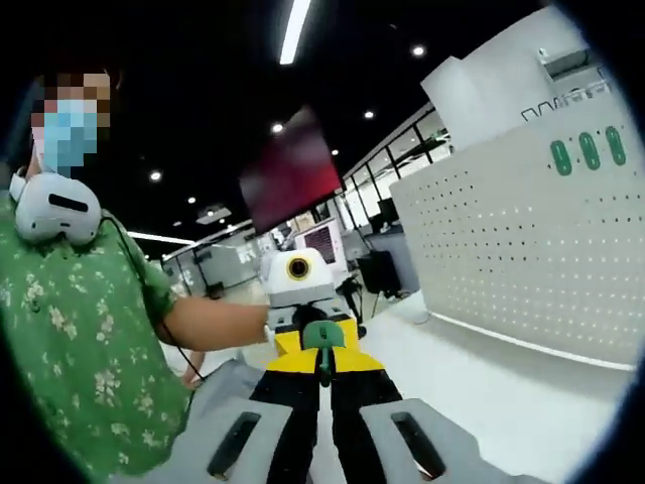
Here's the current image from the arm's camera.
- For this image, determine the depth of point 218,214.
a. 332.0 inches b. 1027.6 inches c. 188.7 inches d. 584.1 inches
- c
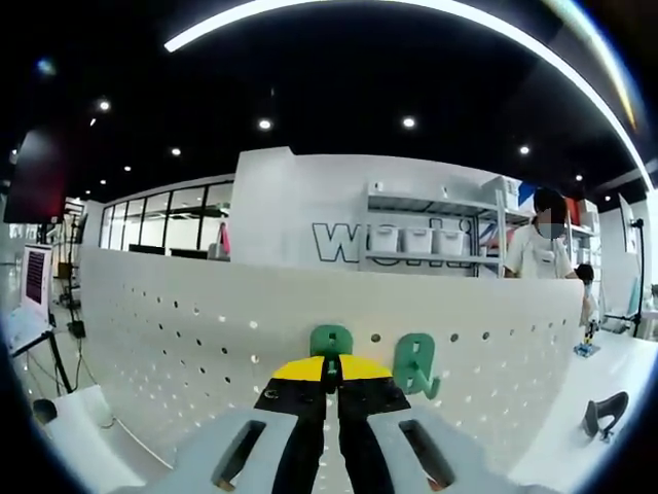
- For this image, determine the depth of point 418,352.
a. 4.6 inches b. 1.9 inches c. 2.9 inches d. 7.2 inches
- a
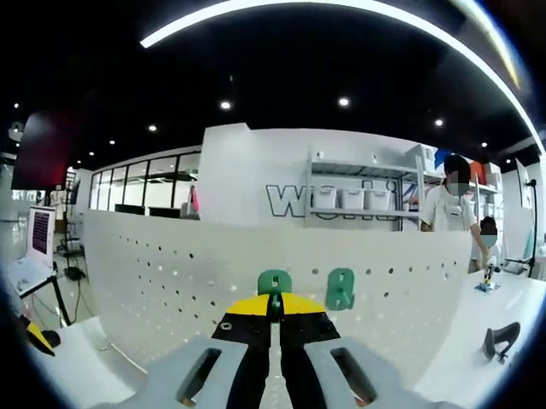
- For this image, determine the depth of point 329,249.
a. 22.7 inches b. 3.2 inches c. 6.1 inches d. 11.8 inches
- c
